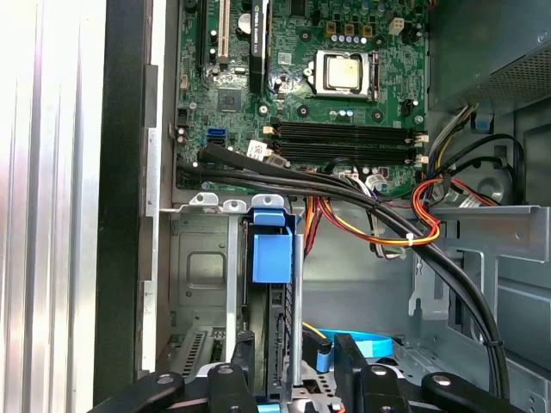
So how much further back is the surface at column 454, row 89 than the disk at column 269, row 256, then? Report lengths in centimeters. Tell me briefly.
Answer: Around 12.9 cm deeper.
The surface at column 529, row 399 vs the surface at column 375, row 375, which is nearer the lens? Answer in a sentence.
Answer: The surface at column 375, row 375 is closer to the camera.
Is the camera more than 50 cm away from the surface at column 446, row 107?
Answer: No
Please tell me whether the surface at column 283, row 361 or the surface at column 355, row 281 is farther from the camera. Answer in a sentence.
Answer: It's the surface at column 355, row 281.
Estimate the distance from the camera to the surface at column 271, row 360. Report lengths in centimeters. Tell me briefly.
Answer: 18.9 cm.
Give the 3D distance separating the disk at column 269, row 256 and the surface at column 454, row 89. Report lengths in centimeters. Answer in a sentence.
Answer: It comes to 25.3 cm.
